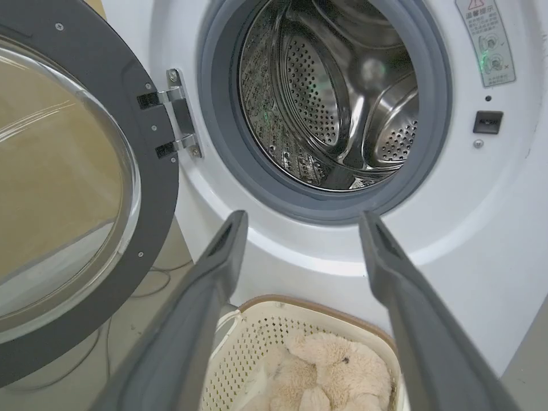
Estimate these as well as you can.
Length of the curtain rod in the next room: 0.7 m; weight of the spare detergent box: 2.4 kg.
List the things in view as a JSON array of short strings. ["washing machine", "open round door", "metal drum", "door hinge", "sticker", "basket", "fluffy beige item", "cable", "gripper fingers"]
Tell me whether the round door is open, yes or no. Yes, the round door is swung open to the left.
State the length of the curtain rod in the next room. 0.7 m
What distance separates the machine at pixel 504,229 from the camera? 270 millimeters
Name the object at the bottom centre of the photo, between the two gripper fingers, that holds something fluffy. It is a cream-coloured laundry basket with holes in its sides.
